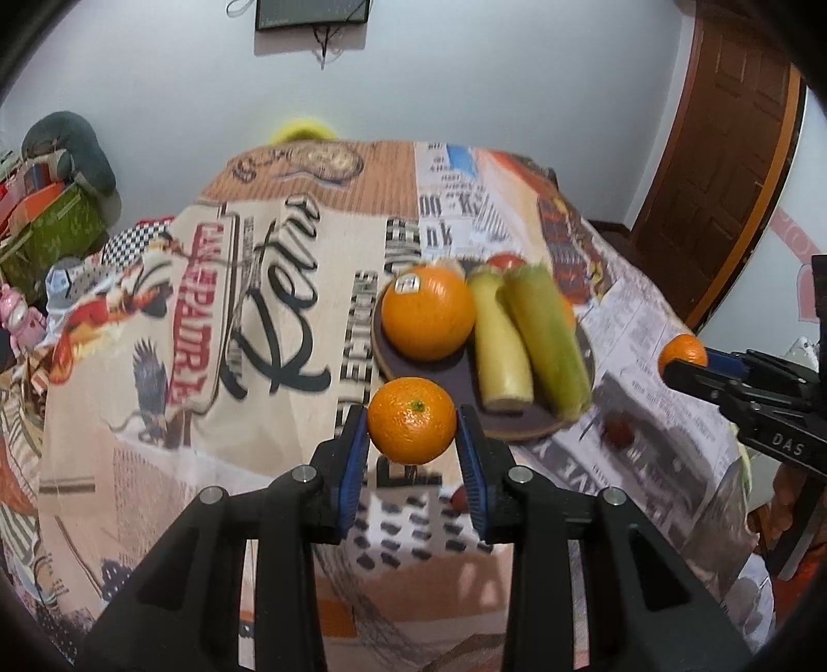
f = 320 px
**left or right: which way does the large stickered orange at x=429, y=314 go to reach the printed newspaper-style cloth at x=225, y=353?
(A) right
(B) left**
B

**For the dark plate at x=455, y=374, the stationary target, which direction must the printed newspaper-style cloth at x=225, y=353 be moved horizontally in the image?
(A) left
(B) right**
B

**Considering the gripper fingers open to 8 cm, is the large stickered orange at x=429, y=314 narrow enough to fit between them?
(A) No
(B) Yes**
B

